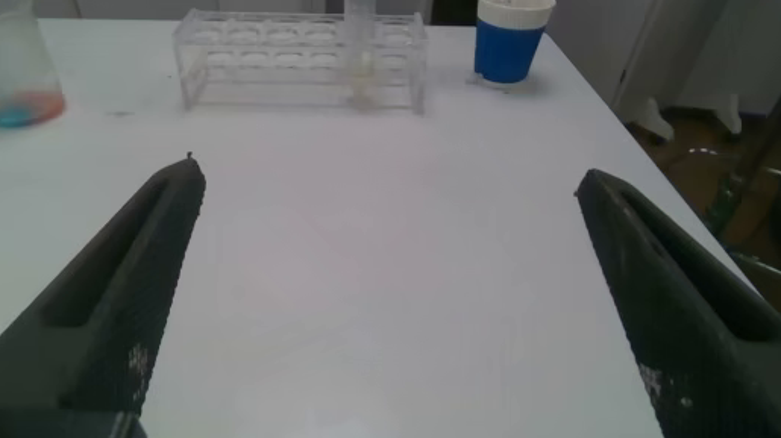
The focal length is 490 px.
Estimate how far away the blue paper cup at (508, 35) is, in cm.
49.8
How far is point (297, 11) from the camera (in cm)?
113.5
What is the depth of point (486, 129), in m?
0.47
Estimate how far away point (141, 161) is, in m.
0.42
